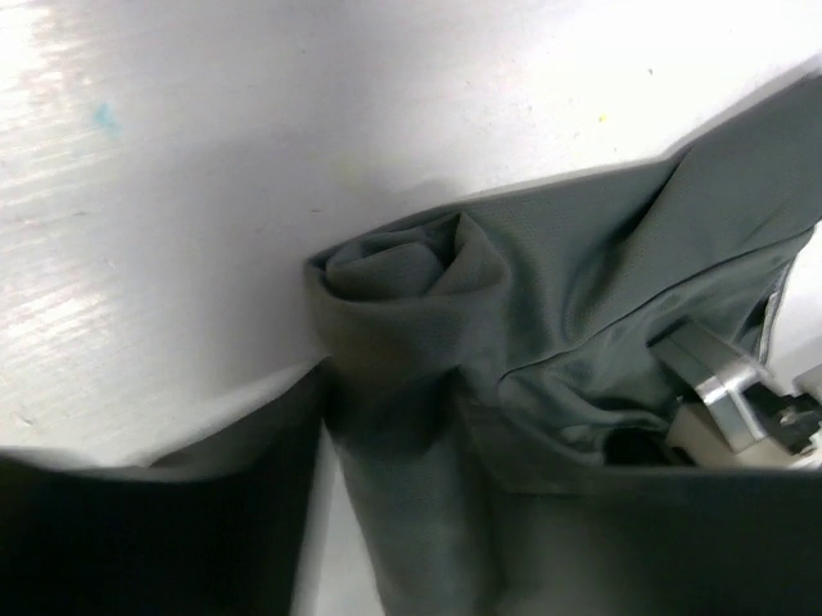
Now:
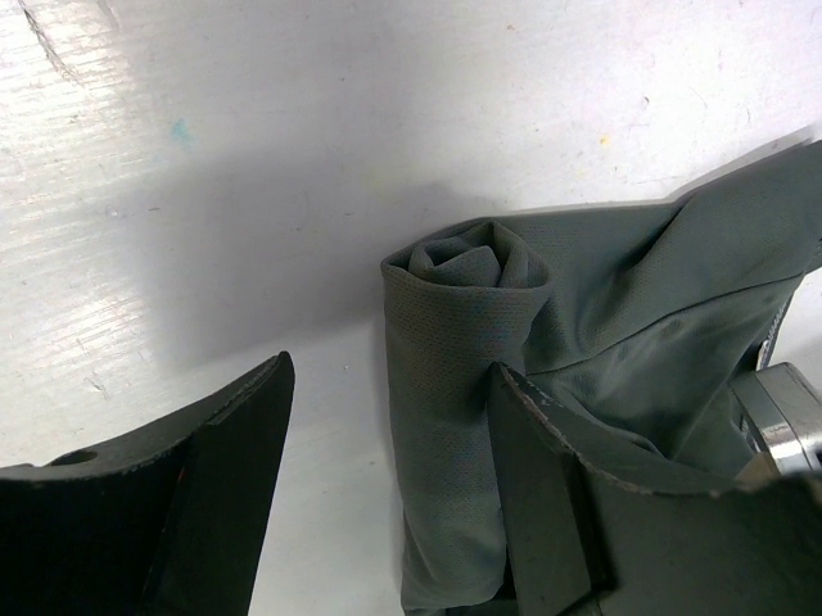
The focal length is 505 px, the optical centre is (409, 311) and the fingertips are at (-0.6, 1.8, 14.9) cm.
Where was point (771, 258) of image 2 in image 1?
[778, 215]
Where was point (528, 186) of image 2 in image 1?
[519, 172]
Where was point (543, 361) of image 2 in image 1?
[531, 352]
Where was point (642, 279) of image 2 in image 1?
[634, 253]
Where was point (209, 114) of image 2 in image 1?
[140, 97]
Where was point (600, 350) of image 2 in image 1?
[589, 336]
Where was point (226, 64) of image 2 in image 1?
[157, 34]
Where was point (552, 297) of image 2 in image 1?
[537, 285]
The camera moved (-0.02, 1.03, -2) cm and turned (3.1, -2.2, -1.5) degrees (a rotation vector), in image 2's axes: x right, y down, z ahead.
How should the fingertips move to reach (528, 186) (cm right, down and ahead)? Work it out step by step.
In image 1: (519, 172)
Lens distortion: small
With the camera's turn undone = (519, 172) rotated by (-3.1, 2.2, 1.5) degrees = (541, 203)
Parallax in y = 203 − 186 = 17 px
Pixels from centre = 203 − 311 = -108 px
Depth = (focal length × move down − pixels from centre × move ahead) / parallax = (505 × 1.03 − (-108) × (-2)) / 17 = (520.15 − 216) / 17 = 304.15 / 17 = 17.9 cm
Right of the camera = (x − centre x) × depth / focal length = (528 − 409) × 17.9 / 505 = 4.2 cm
Down from the camera = (y − centre y) × depth / focal length = (186 − 311) × 17.9 / 505 = -4.4 cm
From the fingertips = (right, down, depth) − fingertips = (4.2, -4.4, 17.9) − (-0.6, 1.8, 14.9) = (4.8, -6.2, 3.0) cm
Between the fingers? no
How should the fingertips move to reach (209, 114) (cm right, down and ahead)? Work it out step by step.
In image 1: (140, 97)
Lens distortion: small
With the camera's turn undone = (140, 97) rotated by (-3.1, 2.2, 1.5) degrees = (175, 126)
Parallax in x = 175 − 209 = -34 px
Pixels from centre = 175 − 409 = -234 px
Depth = (focal length × move right − pixels from centre × move ahead) / parallax = (505 × (-0.02) − (-234) × (-2)) / (-34) = (-10.1 − 468) / (-34) = -478.1 / (-34) = 14.1 cm
Right of the camera = (x − centre x) × depth / focal length = (209 − 409) × 14.1 / 505 = -5.6 cm
Down from the camera = (y − centre y) × depth / focal length = (114 − 311) × 14.1 / 505 = -5.5 cm
From the fingertips = (right, down, depth) − fingertips = (-5.6, -5.5, 14.1) − (-0.6, 1.8, 14.9) = (-5.0, -7.3, -0.8) cm
Between the fingers? no
